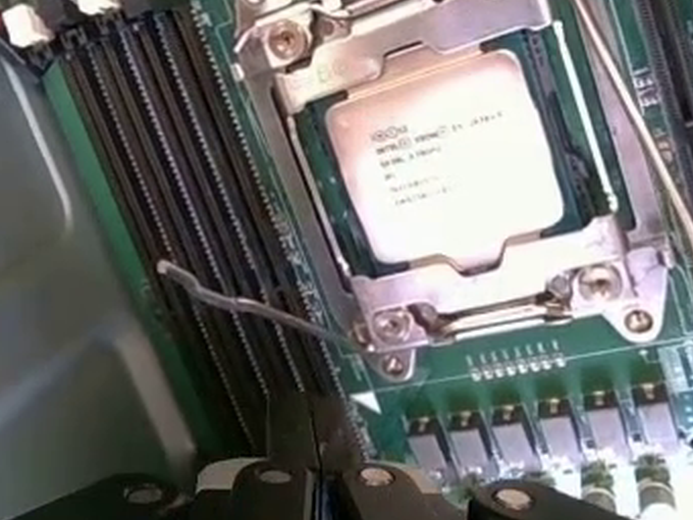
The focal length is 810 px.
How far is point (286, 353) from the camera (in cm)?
20.9
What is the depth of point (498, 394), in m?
0.19
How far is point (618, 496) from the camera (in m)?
0.19
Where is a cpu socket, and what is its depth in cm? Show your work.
Location: (461, 164)
Edges: (292, 213), (613, 88)
Span in the image = √((613 - 292)² + (213 - 88)²) = 344 px
Real span ≈ 7.5 cm
Distance = focal length × real span / span in the image = 810 × 7.5 / 344 = 17.7 cm
